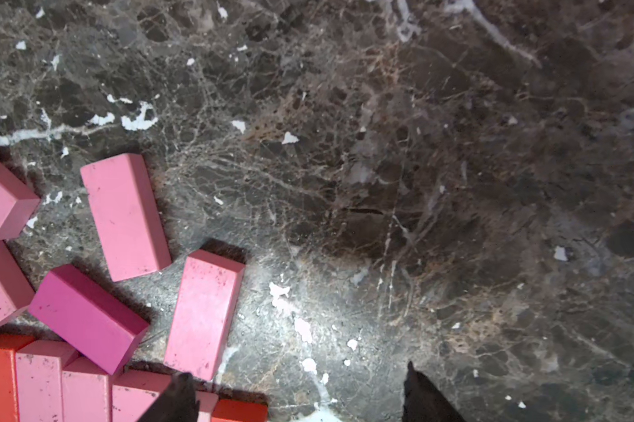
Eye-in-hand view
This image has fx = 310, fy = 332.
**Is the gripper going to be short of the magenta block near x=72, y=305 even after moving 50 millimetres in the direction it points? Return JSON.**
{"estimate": true}

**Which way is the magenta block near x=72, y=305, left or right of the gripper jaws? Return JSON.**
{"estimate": "left"}

